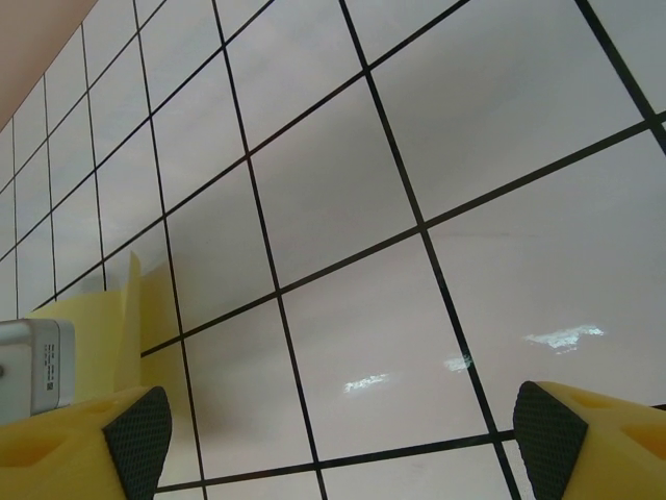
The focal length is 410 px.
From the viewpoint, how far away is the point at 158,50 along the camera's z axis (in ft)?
1.211

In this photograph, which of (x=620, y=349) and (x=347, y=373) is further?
(x=347, y=373)

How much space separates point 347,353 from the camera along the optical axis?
22.2cm

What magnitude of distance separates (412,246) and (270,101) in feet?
0.485

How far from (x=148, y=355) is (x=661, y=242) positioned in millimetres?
331

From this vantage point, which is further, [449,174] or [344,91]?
[344,91]

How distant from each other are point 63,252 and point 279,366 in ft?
1.052

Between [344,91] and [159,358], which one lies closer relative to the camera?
[344,91]

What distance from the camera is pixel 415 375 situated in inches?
7.82

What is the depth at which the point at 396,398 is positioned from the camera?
203mm

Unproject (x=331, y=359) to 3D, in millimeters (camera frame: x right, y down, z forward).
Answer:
(-1, 58, 227)

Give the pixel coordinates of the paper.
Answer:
(95,332)

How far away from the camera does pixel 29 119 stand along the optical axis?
53.2 centimetres

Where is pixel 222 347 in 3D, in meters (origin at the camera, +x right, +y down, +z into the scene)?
(-0.075, 0.063, 0.278)

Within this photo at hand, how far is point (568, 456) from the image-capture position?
0.077m

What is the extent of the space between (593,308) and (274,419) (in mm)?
179

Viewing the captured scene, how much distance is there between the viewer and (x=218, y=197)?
298 millimetres

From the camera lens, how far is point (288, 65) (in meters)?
0.272
